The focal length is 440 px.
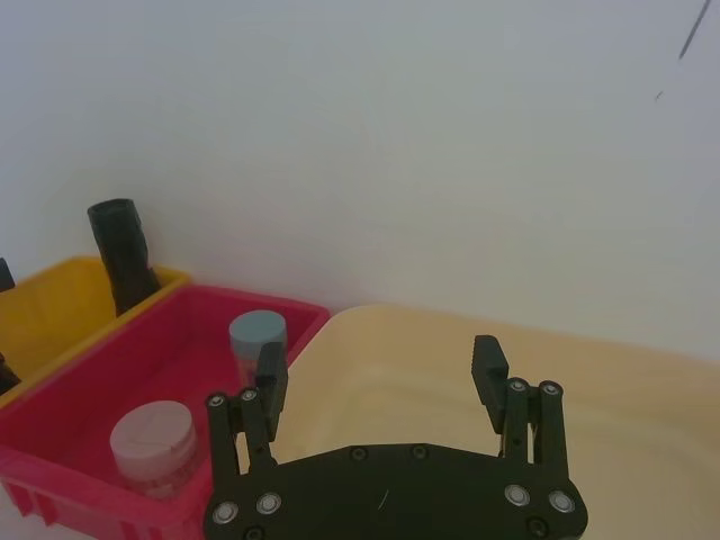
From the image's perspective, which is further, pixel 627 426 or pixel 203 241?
pixel 203 241

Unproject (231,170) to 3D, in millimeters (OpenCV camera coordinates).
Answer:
(-132, -100, 445)

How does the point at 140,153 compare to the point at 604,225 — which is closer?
the point at 604,225

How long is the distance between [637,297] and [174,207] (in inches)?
18.17

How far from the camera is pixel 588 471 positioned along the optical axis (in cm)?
32.9

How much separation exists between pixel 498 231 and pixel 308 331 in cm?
19.1

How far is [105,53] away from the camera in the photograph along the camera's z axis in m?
0.435

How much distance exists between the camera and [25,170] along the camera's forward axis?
540 millimetres

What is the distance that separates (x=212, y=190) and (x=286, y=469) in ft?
1.314

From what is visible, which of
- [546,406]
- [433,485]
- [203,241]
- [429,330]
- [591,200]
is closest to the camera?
[433,485]

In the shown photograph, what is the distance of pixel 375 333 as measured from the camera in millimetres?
434

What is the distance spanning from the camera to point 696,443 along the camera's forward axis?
341 mm

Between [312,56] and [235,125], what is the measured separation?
0.342 ft

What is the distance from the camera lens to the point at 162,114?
444 mm

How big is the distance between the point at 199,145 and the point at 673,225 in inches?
16.71

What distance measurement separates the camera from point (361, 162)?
394 mm

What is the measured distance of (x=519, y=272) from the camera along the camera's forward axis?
0.387m

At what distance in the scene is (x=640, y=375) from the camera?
37.2cm

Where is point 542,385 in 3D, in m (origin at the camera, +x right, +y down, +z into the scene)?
(0.061, 0.039, 0.148)

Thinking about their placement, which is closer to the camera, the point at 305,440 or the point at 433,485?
the point at 433,485

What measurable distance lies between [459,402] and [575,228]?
0.614 ft

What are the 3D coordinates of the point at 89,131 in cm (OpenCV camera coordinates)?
(-30.1, -15.3, 48.3)

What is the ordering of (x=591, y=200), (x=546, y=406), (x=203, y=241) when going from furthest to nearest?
(x=203, y=241) > (x=591, y=200) > (x=546, y=406)
